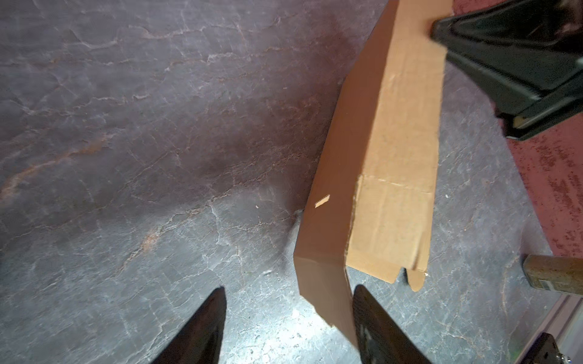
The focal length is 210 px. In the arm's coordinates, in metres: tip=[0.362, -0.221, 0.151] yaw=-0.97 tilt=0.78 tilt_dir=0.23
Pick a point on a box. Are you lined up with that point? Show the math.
Box: at (394, 158)
Where the gripper would land if lowered vertically: (242, 263)
Error right in the picture ≈ 0.062 m
Error up in the picture ≈ 0.068 m
Picture right, in the arm's axes = (cos(yaw), sin(yaw)) = (cos(-0.97), sin(-0.97)) = (0.565, -0.825)
Picture up, in the arm's axes = (-sin(yaw), cos(yaw)) = (0.825, 0.565)
Move = error right * picture right + error up * picture up = 0.062 * (0.565, -0.825) + 0.068 * (0.825, 0.565) = (0.091, -0.013) m
Goal = tip + move = (0.362, -0.221) + (0.091, -0.013) = (0.453, -0.234) m
Length of the move = sqrt(0.091^2 + (-0.013)^2) = 0.092 m
Lined up (within 0.02 m)? 0.092 >= 0.02, so no
